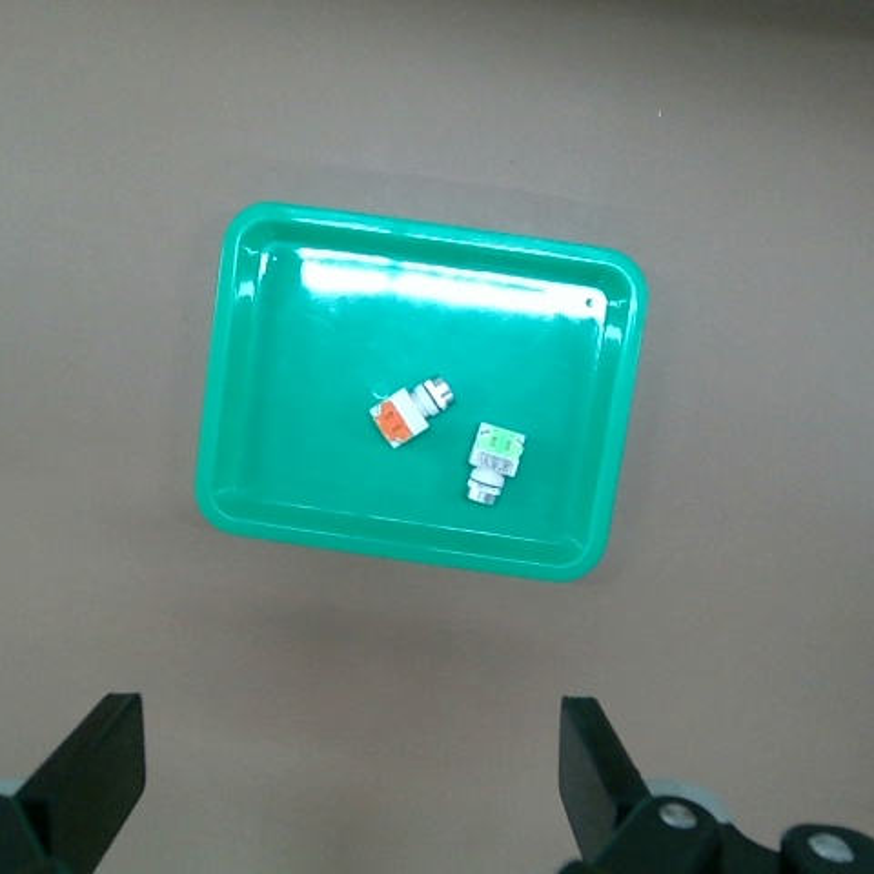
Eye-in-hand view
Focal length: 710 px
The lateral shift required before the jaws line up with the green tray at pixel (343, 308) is 3.6 centimeters left.
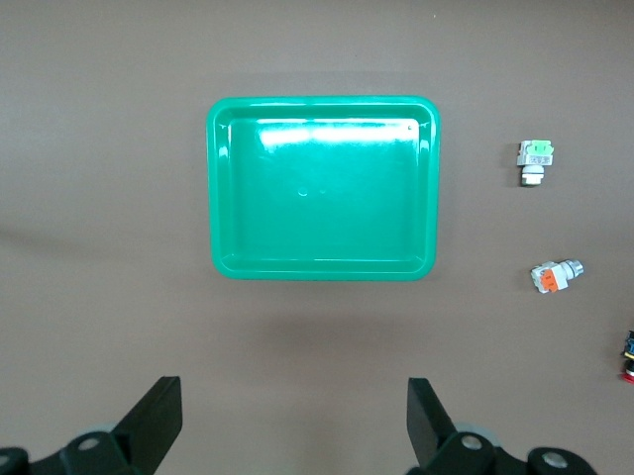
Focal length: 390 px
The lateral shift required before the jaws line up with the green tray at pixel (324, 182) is 1.6 centimeters right.
